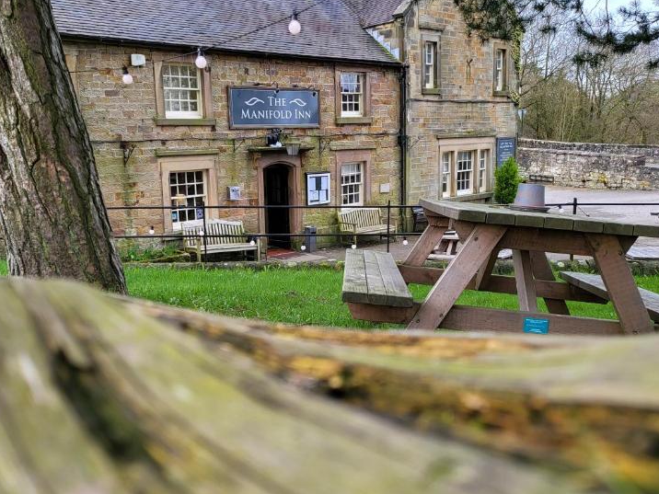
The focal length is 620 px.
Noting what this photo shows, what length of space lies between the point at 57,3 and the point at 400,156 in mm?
9665

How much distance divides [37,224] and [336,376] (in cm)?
389

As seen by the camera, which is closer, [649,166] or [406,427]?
[406,427]

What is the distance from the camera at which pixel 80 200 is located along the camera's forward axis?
4121mm

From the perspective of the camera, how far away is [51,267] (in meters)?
4.06

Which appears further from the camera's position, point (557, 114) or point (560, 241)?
point (557, 114)

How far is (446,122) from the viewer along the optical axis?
1907 cm

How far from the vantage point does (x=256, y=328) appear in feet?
3.08

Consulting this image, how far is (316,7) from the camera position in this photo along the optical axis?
18.1 m

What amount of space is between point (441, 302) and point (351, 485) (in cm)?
399

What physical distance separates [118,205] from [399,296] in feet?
33.4

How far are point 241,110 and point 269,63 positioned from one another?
4.84 feet

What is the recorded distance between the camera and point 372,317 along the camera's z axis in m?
4.36

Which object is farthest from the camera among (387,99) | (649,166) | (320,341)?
(649,166)

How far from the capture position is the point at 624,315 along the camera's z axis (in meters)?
4.16

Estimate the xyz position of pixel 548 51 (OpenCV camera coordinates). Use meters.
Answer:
(11.93, -10.74, 34.69)

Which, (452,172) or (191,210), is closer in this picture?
(191,210)

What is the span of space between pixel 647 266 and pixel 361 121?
9.62 meters

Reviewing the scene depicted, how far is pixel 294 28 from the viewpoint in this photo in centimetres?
1127

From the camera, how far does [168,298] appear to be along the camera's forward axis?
21.6 feet

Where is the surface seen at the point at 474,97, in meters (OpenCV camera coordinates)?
(4.55, -4.73, 19.86)

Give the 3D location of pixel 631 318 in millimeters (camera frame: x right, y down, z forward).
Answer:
(1966, 468, 4159)

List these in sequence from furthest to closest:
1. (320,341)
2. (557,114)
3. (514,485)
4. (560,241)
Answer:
(557,114), (560,241), (320,341), (514,485)
